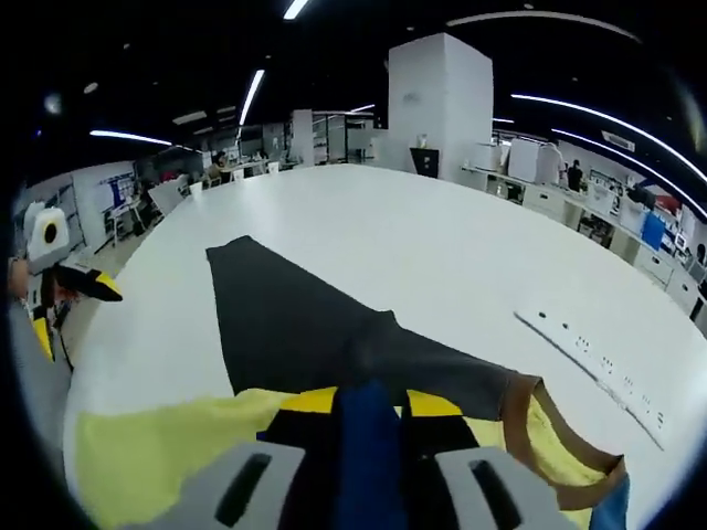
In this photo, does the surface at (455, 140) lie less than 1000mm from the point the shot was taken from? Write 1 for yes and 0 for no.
0
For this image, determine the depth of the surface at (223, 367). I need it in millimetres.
Its depth is about 158mm.
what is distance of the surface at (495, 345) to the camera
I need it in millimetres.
183mm.
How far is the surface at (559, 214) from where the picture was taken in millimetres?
1375mm.
